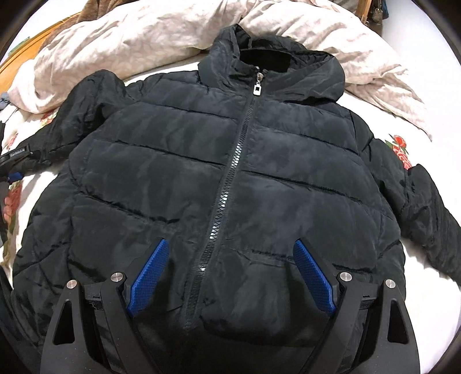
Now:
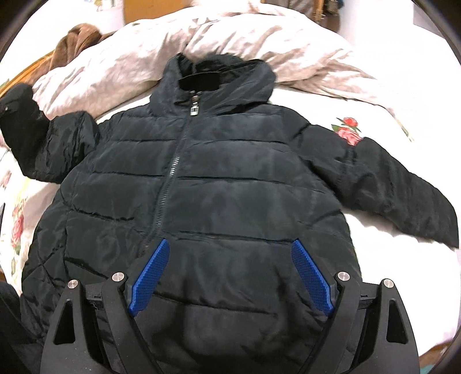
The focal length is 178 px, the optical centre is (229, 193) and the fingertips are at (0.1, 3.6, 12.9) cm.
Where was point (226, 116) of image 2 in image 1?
[296, 106]
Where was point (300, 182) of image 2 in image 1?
[374, 203]
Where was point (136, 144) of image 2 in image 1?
[181, 114]
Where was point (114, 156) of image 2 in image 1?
[149, 124]
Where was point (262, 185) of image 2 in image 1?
[339, 200]
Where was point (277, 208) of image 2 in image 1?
[354, 230]
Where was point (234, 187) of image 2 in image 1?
[311, 197]
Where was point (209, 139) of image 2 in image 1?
[279, 128]
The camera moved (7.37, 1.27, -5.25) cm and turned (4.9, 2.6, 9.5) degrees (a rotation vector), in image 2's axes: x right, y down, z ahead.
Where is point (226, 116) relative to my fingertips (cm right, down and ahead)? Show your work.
Same point in image 1: (296, 106)
Lens distortion: too large to triangulate
Estimated depth ≈ 29.4 cm
Right of the camera ≈ -0.5 cm
Down from the camera ≈ -13.6 cm
From the fingertips = (right, down, depth) − fingertips = (-0.5, -13.6, 29.4) − (0.1, 3.6, 12.9) = (-0.6, -17.2, 16.5) cm
Is that point where the fingertips would close? no
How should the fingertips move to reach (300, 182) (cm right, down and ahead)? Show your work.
Same point in image 1: (374, 203)
Lens distortion: too large to triangulate
Estimated depth ≈ 22.0 cm
Right of the camera ≈ 9.4 cm
Down from the camera ≈ -1.4 cm
From the fingertips = (right, down, depth) − fingertips = (9.4, -1.4, 22.0) − (0.1, 3.6, 12.9) = (9.3, -5.0, 9.1) cm
Is that point where the fingertips would close? no
